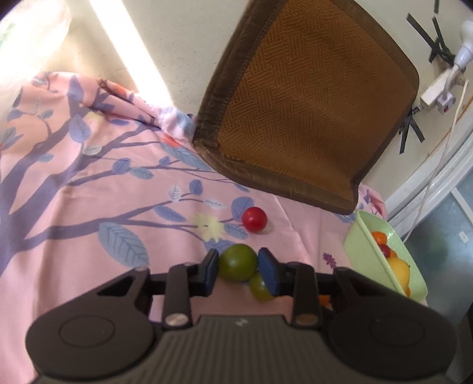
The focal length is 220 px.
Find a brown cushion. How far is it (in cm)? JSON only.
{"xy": [311, 89], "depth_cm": 29.0}
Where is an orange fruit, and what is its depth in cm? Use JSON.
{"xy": [380, 237], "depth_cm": 33.3}
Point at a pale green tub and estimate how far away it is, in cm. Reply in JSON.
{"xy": [367, 258], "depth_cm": 26.1}
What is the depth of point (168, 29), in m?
0.202
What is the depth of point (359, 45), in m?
0.234
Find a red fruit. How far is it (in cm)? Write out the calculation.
Position in the image: (253, 218)
Opposite edges: (245, 210), (263, 228)
Size in the image = √((263 − 245)² + (228 − 210)²) = 25 px
True size ≈ 2.5 cm
Distance = focal length × true size ÷ size in the image = 220 × 2.5 ÷ 25 = 22.0 cm
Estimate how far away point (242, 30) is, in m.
0.215
